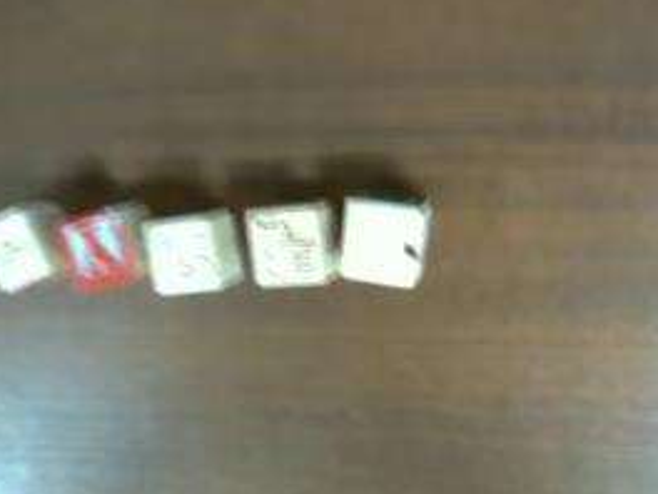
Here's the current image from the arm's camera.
The red-bordered block is roughly 3.3 centimeters across.
The camera sees the red-bordered block at a depth of 34.5 centimeters.
